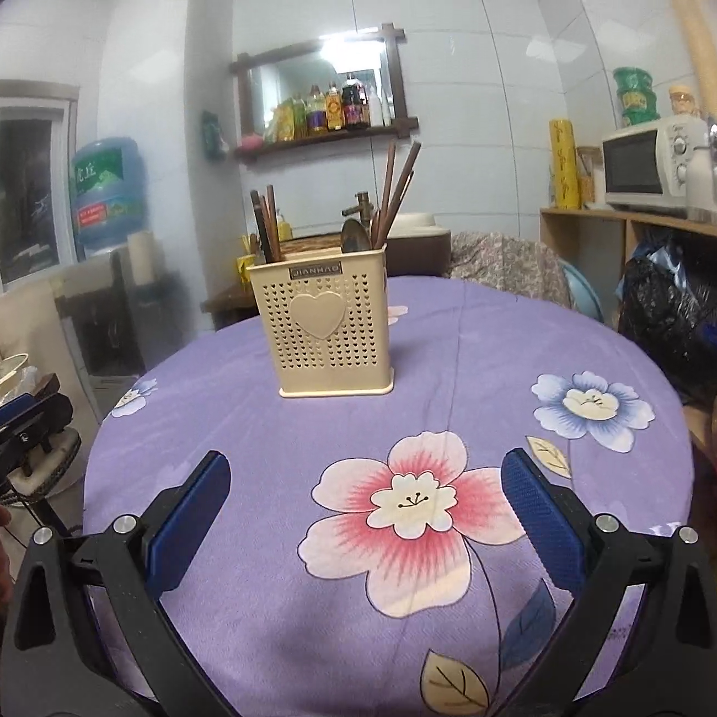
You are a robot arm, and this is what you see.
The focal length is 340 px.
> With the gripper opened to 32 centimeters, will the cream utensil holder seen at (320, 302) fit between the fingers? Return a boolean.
True
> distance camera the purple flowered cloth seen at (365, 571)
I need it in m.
The camera is 0.177 meters from the purple flowered cloth seen at (365, 571).
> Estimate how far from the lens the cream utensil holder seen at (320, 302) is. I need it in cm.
Estimated at 33.1 centimeters.
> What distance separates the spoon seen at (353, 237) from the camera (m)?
0.357 meters, roughly.
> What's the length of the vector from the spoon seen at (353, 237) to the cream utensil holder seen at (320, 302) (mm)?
Roughly 87 millimeters in a straight line.
